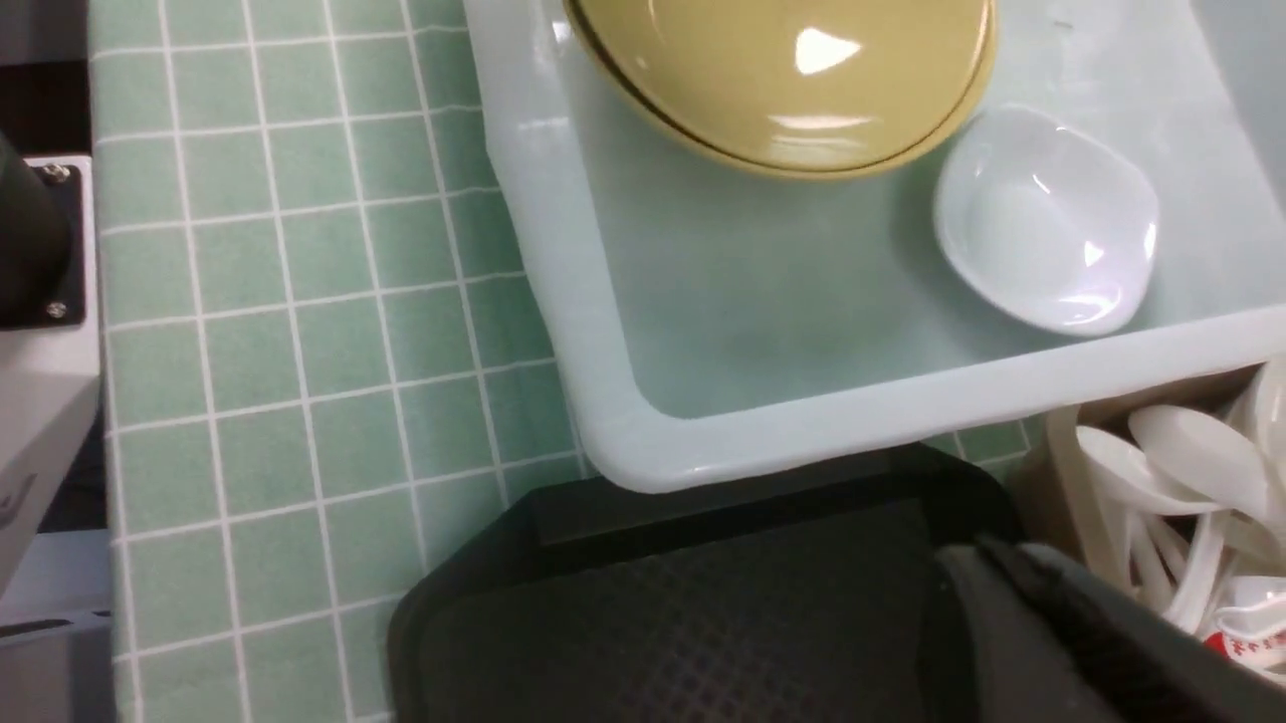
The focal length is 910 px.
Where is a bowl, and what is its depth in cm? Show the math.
Position in the image: (1047, 204)
Edge pixels: (943, 169), (1149, 278)
Apparent span = √((1149 - 943)² + (278 - 169)²) = 233 px
Actual span ≈ 12.2 cm
Depth = focal length · actual span / apparent span = 910 · 12.2 / 233 = 47.6 cm
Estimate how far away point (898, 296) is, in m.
0.494
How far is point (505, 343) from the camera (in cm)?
44.7
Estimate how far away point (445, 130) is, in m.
0.476
